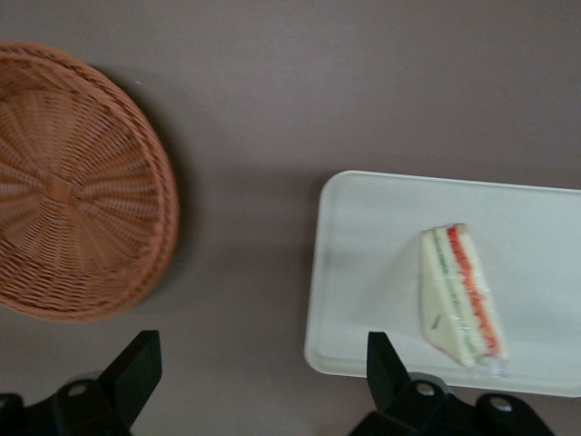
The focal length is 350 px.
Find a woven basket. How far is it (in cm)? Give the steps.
Position in the image: (89, 199)
Endpoints: (89, 66), (89, 320)
Apparent span = 320 - 66 = 254 px
Real span ≈ 26.7 cm
Depth = focal length * real span / apparent span = 350 * 26.7 / 254 = 36.8 cm
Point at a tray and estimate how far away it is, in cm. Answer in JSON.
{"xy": [374, 213], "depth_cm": 40.0}
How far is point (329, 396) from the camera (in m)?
0.478
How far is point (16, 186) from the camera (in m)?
0.402
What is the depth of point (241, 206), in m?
0.407
